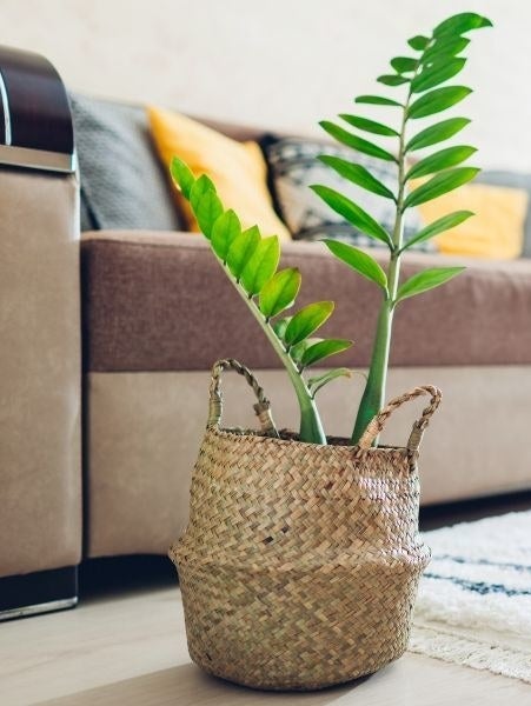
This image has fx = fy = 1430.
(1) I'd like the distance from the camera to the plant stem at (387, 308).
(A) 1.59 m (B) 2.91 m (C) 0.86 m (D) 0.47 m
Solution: (A) 1.59 m
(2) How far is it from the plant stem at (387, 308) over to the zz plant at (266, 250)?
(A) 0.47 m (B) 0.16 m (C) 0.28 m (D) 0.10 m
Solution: (B) 0.16 m
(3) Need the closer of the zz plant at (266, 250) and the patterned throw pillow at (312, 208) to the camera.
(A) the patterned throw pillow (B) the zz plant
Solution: (B) the zz plant
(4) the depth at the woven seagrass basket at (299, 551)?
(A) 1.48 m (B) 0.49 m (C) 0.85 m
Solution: (A) 1.48 m
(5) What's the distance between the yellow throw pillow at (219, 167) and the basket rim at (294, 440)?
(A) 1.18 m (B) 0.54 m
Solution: (A) 1.18 m
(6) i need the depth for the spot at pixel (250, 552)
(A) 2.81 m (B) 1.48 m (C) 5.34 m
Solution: (B) 1.48 m
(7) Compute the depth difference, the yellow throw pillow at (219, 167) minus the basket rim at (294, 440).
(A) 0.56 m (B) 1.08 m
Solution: (B) 1.08 m
